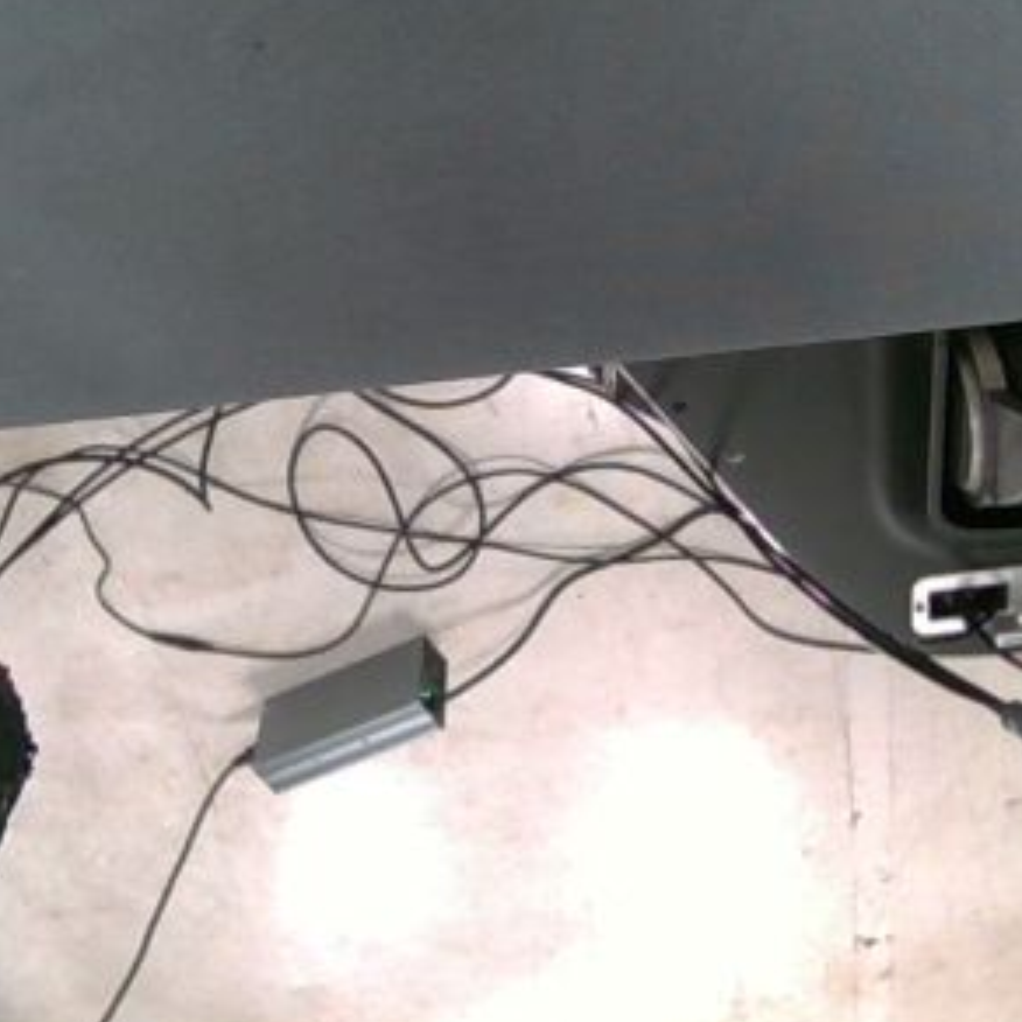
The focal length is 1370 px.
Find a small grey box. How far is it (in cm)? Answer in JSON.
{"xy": [376, 701], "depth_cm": 149.0}
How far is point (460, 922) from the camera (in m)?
1.821
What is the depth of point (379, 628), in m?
1.520
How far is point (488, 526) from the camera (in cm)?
143.9
